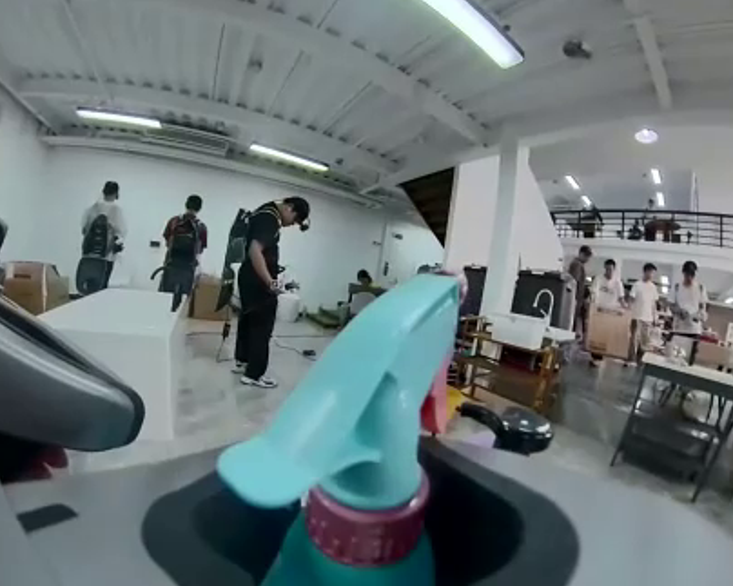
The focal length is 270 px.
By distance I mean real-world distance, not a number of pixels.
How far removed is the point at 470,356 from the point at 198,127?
186.44 inches

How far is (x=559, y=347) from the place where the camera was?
1.851 meters

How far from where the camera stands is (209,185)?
4067mm

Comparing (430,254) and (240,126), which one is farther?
(430,254)

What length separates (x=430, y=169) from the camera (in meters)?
3.682

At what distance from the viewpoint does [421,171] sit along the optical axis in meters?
3.793

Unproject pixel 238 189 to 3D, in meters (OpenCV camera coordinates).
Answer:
(-2.174, -1.789, 4.290)

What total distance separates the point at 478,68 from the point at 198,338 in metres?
3.985

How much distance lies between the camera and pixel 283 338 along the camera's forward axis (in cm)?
368.1

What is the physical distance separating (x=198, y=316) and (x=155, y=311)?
8.381 ft

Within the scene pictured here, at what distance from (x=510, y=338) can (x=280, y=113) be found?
3.630 m

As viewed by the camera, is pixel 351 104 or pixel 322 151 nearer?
pixel 351 104

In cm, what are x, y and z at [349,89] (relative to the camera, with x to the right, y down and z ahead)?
(-16.8, -216.5, 255.2)

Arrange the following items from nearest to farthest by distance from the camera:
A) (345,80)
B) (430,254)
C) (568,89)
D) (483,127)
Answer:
1. (568,89)
2. (345,80)
3. (483,127)
4. (430,254)

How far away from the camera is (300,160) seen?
371.7 cm

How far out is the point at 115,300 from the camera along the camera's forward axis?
152.6 cm

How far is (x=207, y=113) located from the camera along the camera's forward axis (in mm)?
2798
